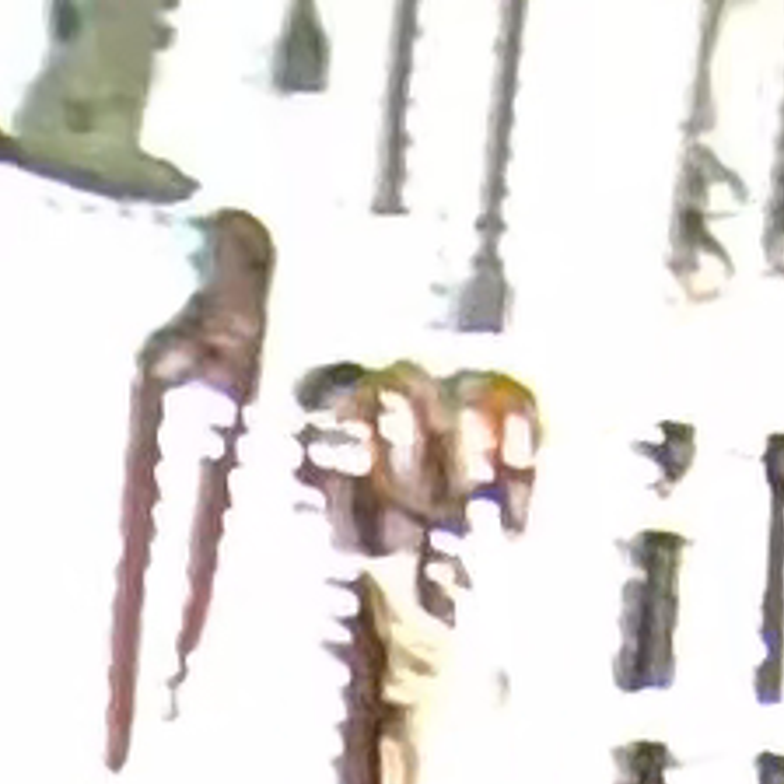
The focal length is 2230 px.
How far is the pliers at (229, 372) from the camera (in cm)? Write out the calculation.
Edges: (223, 209), (122, 768)
Real span across the line of sight ~ 24.1 cm
Apparent span = sqrt((223 - 122)**2 + (768 - 209)**2) = 568 px
Distance = focal length * real span / apparent span = 2230 * 24.1 / 568 = 94.6 cm
